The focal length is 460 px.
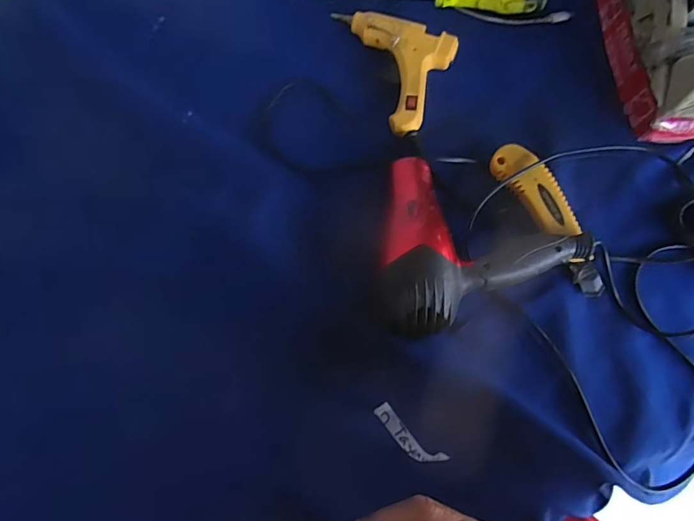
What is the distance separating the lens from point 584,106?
0.447m

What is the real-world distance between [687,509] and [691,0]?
1299 mm

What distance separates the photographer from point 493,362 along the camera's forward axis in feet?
1.265

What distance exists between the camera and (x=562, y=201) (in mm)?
401

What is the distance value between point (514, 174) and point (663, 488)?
0.292 metres

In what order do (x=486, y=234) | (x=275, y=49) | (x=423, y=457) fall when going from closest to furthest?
(x=423, y=457), (x=486, y=234), (x=275, y=49)

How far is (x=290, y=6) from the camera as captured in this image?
467mm

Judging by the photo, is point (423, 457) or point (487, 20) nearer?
point (423, 457)

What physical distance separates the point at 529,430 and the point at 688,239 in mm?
225

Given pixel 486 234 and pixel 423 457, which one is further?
pixel 486 234

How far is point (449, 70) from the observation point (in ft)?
1.465

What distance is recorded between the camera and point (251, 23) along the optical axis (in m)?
0.464

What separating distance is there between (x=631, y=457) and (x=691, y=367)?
93 mm

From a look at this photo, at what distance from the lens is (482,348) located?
39.0 cm

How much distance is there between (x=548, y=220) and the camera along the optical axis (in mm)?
398

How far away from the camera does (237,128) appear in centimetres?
43.3

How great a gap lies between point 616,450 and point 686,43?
1.147 ft

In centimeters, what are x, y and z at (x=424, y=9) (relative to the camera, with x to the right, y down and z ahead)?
(7.8, -25.2, 46.2)

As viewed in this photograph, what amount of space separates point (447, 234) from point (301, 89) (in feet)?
0.659

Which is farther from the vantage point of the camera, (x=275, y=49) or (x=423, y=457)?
(x=275, y=49)

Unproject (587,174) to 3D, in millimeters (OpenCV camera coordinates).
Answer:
(219, -78, 414)

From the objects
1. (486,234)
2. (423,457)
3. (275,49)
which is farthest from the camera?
(275,49)

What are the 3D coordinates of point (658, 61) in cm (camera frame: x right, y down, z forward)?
(27.6, -17.6, 40.0)
